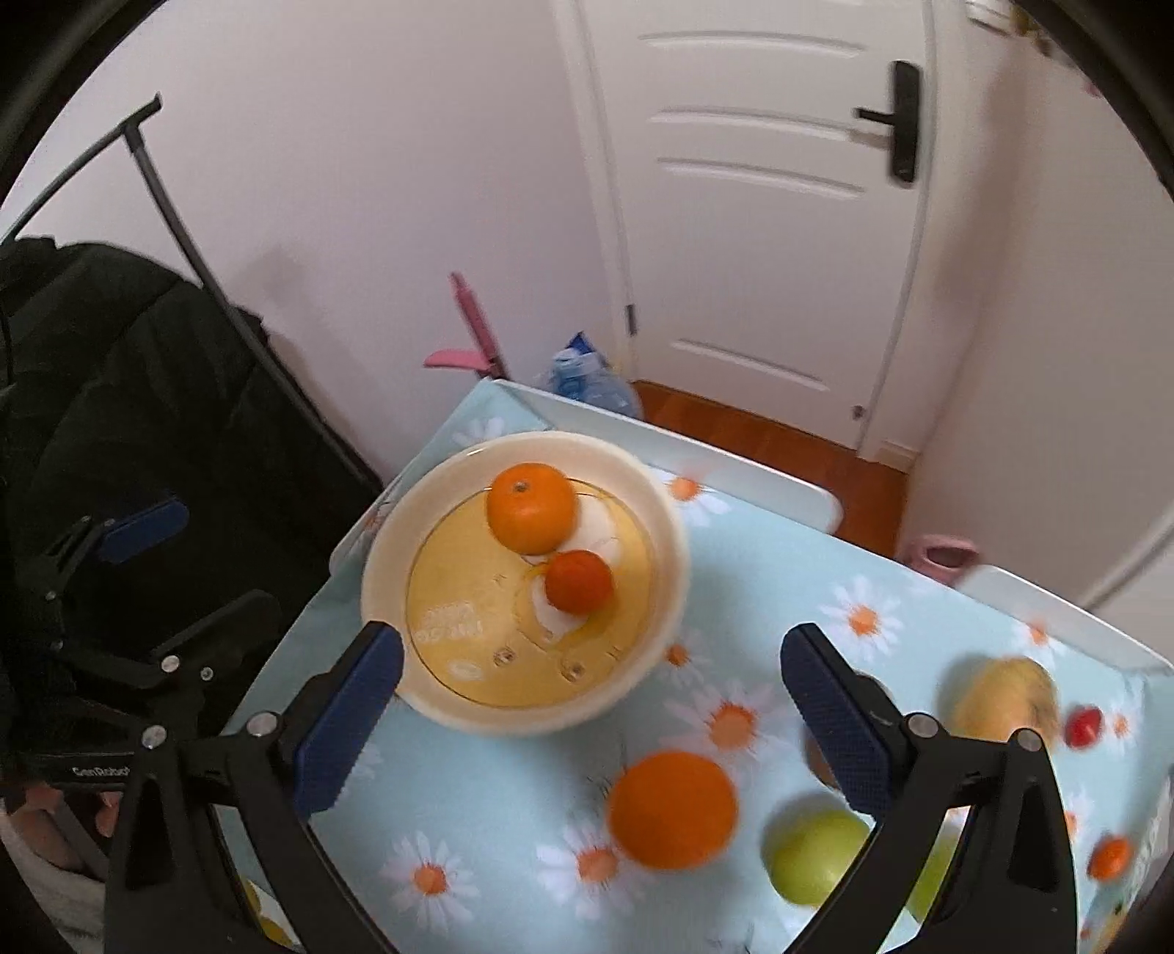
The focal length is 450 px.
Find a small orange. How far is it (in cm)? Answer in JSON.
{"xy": [580, 584], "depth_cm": 23.8}
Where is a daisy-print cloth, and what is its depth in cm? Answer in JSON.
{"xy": [470, 842], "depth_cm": 18.8}
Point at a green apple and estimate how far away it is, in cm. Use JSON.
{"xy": [821, 846], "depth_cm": 12.7}
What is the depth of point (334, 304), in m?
0.595
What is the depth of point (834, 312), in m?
0.914
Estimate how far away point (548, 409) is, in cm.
33.3
